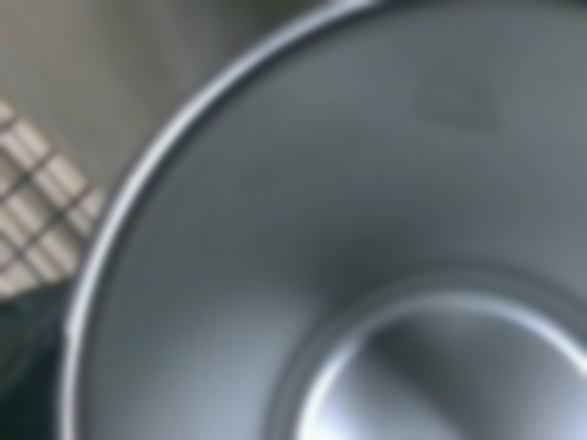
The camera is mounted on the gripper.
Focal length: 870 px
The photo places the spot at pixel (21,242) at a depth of 21.3cm.
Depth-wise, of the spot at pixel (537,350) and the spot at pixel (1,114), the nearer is the spot at pixel (537,350).
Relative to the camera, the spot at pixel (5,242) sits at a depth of 21.3cm.
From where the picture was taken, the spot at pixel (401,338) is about 11.5cm away.
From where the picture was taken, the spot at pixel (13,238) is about 21.3cm away.
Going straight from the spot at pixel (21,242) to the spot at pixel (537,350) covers 13.8cm.
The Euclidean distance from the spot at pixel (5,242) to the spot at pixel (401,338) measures 12.7cm.
